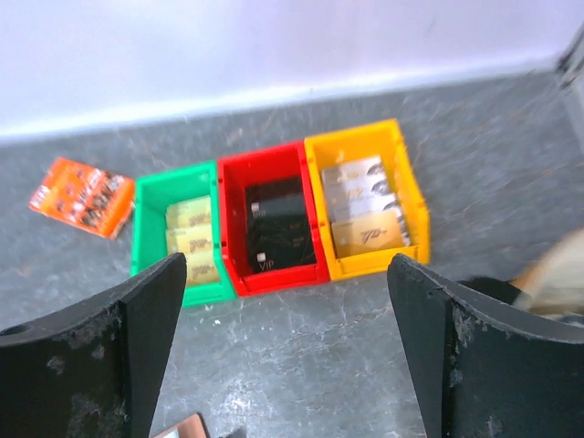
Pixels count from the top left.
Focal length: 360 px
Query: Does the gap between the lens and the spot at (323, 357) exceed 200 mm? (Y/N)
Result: Y
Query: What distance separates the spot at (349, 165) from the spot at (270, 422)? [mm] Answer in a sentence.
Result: The actual distance between the spot at (349, 165) and the spot at (270, 422) is close to 348 mm.
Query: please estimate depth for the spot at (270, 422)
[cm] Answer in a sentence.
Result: From the lens, the spot at (270, 422) is about 42.3 cm away.
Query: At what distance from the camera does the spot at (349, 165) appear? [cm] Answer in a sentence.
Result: The distance between the lens and the spot at (349, 165) is 51.1 cm.
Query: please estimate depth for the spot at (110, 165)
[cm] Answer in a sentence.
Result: The range from the camera to the spot at (110, 165) is 62.5 cm.
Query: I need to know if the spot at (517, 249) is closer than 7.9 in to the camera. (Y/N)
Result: N
